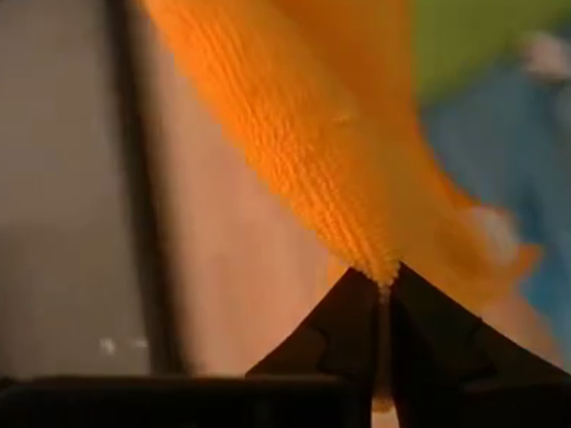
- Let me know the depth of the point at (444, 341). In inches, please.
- 2.6 in
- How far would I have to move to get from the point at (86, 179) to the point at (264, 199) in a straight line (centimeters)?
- 16.9 cm
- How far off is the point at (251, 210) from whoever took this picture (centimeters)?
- 33.1 cm
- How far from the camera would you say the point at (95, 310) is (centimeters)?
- 40.5 cm
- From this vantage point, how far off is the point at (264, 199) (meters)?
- 0.324 m
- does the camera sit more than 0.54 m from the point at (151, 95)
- No
